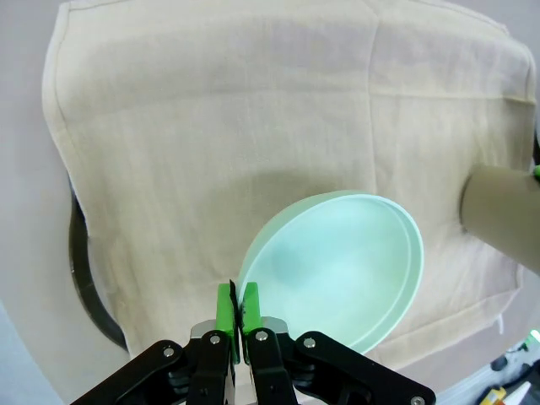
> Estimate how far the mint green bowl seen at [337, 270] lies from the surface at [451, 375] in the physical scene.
32.8 centimetres
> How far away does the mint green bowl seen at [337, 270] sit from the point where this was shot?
17.6 centimetres
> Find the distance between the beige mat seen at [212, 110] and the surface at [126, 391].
15.5 centimetres
